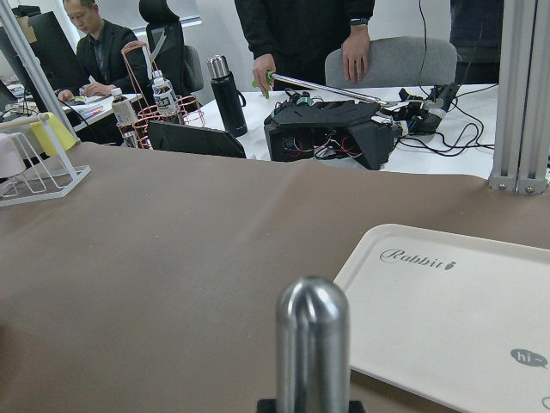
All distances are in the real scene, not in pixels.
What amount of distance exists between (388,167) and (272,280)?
0.508 m

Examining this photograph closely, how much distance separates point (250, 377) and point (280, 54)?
1.406 m

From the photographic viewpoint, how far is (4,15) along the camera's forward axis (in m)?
1.079

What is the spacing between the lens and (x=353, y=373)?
38.4 centimetres

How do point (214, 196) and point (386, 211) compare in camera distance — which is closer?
point (386, 211)

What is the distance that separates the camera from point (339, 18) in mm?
1453

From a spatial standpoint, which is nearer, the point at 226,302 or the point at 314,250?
the point at 226,302

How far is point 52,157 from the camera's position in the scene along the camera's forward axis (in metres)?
1.110

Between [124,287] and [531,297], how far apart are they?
0.514 metres

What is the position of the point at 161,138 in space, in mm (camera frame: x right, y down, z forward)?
(-315, -185, 1099)

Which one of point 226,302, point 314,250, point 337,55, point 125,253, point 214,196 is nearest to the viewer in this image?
point 226,302

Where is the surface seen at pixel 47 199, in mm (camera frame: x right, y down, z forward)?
(-528, -14, 918)

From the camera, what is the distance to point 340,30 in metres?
1.480

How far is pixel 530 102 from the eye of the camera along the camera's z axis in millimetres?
483

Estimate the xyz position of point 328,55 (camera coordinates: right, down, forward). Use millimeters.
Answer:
(196, -558, 1482)

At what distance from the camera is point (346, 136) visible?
0.922 m

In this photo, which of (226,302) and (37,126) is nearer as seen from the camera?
(226,302)

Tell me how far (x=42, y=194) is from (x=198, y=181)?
416 millimetres

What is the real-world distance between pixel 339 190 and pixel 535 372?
0.382 metres

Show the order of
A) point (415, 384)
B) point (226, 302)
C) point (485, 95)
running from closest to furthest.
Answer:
1. point (415, 384)
2. point (226, 302)
3. point (485, 95)

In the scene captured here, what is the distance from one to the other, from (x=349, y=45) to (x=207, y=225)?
1023 mm

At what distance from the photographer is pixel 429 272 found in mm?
468

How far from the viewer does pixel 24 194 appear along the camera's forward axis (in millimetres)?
964
